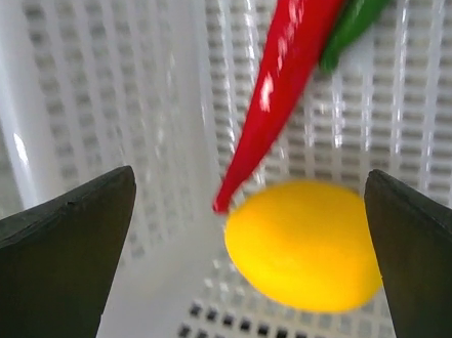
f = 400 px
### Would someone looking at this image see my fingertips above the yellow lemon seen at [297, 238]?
yes

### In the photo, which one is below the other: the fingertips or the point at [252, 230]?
the point at [252, 230]

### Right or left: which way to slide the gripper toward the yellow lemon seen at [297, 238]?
right

